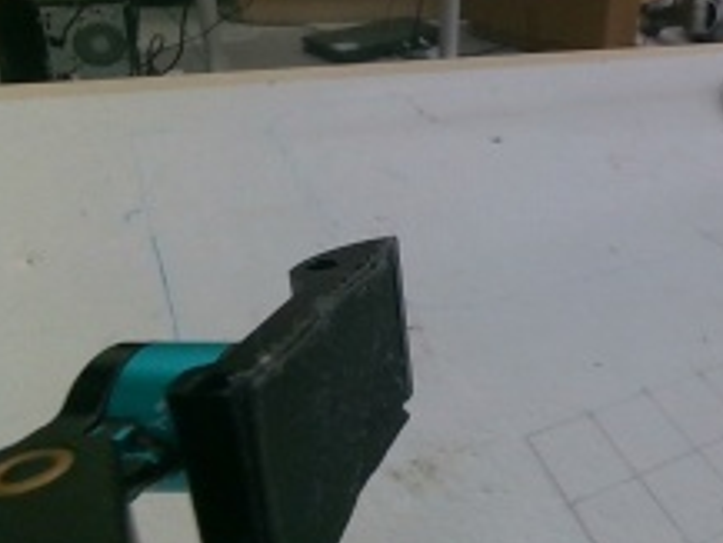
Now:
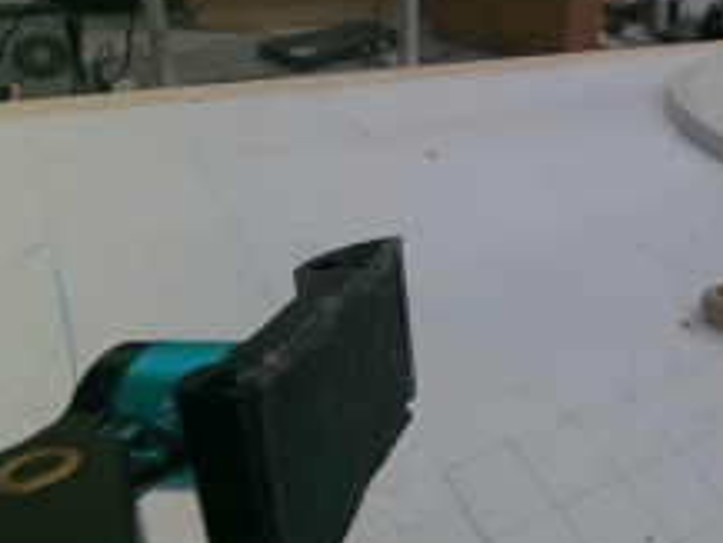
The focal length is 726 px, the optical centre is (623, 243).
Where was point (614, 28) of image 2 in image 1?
[651, 30]
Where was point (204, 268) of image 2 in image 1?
[289, 238]
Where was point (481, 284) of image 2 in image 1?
[552, 264]
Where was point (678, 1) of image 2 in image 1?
[716, 4]
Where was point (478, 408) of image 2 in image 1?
[555, 379]
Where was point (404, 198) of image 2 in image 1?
[474, 180]
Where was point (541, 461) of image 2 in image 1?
[619, 431]
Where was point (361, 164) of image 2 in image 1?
[430, 147]
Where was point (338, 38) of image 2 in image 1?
[380, 33]
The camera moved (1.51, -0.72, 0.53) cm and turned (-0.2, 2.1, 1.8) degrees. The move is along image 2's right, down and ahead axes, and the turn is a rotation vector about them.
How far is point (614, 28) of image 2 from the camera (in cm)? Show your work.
In image 1: (651, 30)
Lens distortion: small
Corrected for the turn = (651, 30) rotated by (0.2, -2.1, -1.8) degrees = (618, 27)
Shift in x = 618 − 614 = 4 px, too small to triangulate
Depth ≈ 266.5 cm
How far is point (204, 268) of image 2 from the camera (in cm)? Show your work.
In image 1: (289, 238)
Lens distortion: small
Corrected for the turn = (289, 238) rotated by (0.2, -2.1, -1.8) degrees = (256, 246)
Shift in x = 256 − 204 = 52 px
Pixels from centre = 256 − 623 = -367 px
Depth = (focal length × move right − pixels from centre × move ahead) ÷ shift = (726 × 1.51 − (-367) × 0.53) ÷ 52 = (1096.26 − (-194.51)) ÷ 52 = 1290.77 ÷ 52 = 24.8 cm
